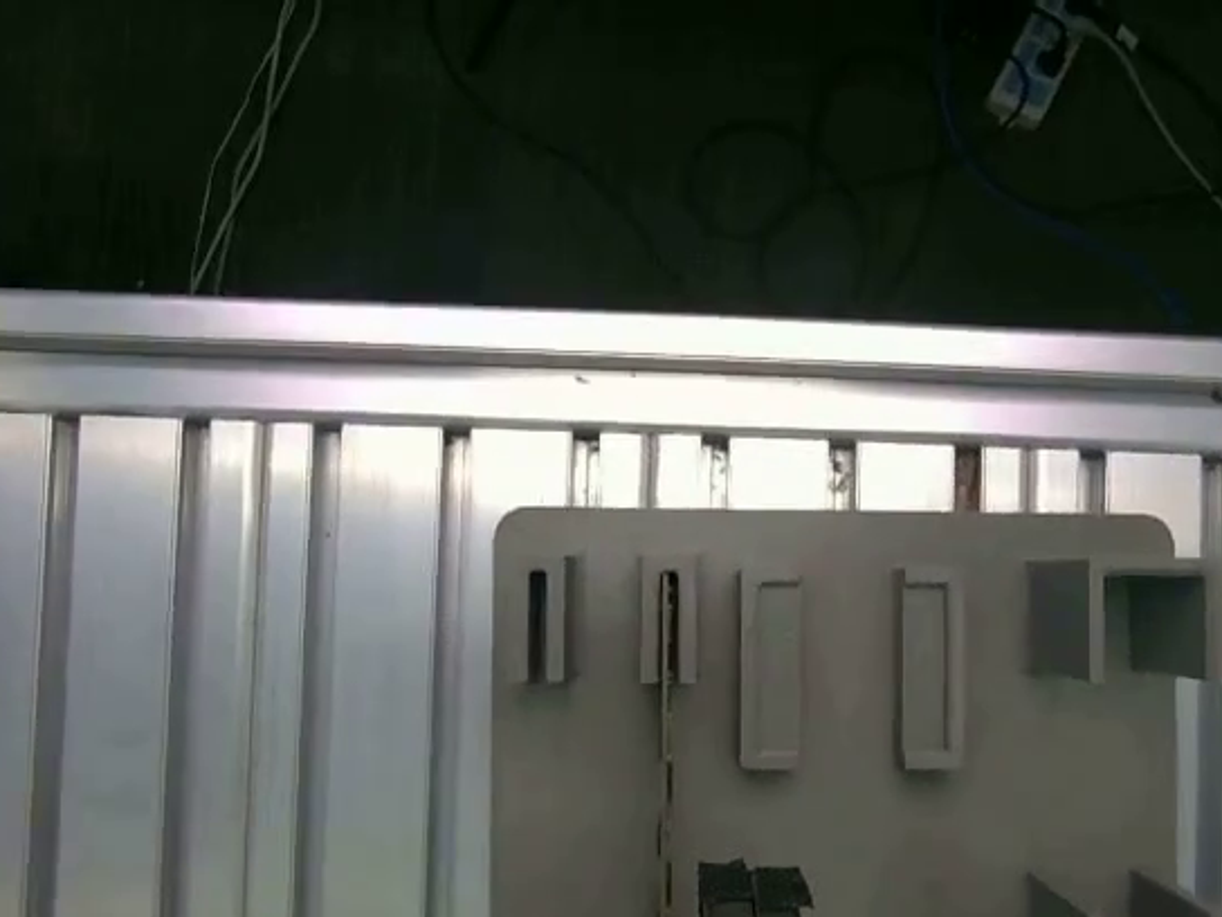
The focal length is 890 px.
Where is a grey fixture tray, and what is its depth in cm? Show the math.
Position in the image: (877, 736)
Edges: (492, 769), (1173, 778)
Span in the image = sqrt((1173 - 492)^2 + (778 - 769)^2) = 681 px
Physical span: about 20.7 cm
Distance = focal length * physical span / span in the image = 890 * 20.7 / 681 = 27.1 cm
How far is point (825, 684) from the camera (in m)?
0.267
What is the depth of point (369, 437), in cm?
27.4
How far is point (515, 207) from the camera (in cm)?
111.0
